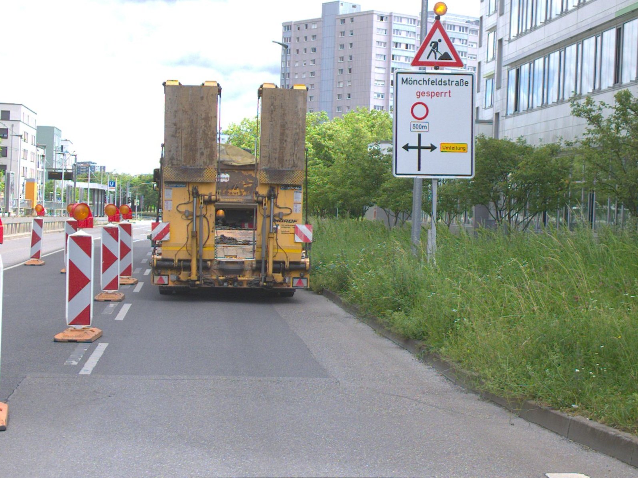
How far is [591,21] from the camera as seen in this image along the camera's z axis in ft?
160

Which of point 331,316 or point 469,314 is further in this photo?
point 331,316

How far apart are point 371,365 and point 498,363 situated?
7.61ft

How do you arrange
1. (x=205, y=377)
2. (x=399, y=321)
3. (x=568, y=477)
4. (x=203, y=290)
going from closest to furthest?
(x=568, y=477) < (x=205, y=377) < (x=399, y=321) < (x=203, y=290)

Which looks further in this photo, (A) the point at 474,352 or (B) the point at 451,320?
(B) the point at 451,320

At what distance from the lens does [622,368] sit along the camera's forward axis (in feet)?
32.7

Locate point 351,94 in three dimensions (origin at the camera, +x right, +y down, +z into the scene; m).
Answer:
(0.49, -2.16, 20.51)

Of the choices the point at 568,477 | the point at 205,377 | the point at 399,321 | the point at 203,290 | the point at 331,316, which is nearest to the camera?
the point at 568,477

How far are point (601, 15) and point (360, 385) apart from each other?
124ft

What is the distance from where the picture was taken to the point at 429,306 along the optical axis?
611 inches

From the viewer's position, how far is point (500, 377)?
1092 cm

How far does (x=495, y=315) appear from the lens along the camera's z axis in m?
13.5

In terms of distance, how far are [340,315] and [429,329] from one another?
5.11m

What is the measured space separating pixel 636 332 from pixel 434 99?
10.8 metres

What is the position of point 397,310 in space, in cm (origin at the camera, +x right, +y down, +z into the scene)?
(99, 89, 1714)

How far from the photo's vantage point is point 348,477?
790cm

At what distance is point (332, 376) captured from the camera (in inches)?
501

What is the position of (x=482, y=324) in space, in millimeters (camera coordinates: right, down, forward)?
(1531, 793, 12793)

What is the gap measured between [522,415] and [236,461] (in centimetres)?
293

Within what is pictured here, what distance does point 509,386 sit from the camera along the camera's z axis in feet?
35.1

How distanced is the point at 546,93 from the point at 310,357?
139 feet

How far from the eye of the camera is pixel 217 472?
7.89 m

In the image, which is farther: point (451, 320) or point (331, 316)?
point (331, 316)
